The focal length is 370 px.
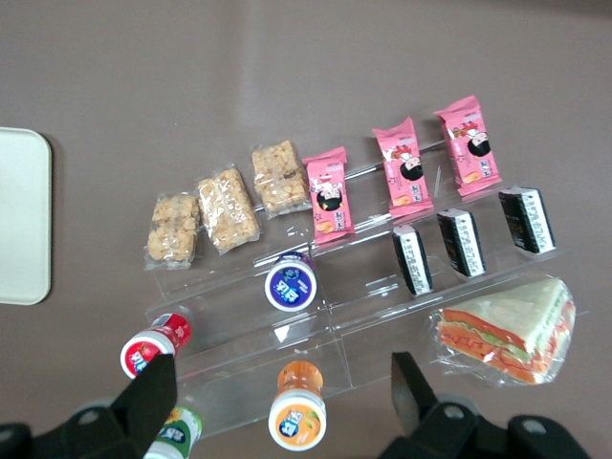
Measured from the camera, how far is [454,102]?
1.770 feet

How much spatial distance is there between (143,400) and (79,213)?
0.55 meters

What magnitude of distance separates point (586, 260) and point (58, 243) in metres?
0.82

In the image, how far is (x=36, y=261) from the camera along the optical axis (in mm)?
568

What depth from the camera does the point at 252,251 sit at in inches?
22.26

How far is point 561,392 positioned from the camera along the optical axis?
0.58m

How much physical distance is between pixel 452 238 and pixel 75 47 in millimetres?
594

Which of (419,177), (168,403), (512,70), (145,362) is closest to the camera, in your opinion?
(168,403)

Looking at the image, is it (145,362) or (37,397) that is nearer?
(145,362)

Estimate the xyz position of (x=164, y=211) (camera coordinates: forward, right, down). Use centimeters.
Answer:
(52.9, -20.9, -2.6)

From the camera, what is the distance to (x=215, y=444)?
0.60 m

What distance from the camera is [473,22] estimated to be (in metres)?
0.53

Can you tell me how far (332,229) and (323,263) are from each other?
0.09 metres

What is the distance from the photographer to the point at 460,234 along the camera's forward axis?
41.5 cm

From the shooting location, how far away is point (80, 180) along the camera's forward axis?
1.831ft

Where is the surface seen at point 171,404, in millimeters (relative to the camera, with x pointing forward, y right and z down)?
(136, -51, 65)

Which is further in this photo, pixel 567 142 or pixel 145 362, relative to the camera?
pixel 567 142
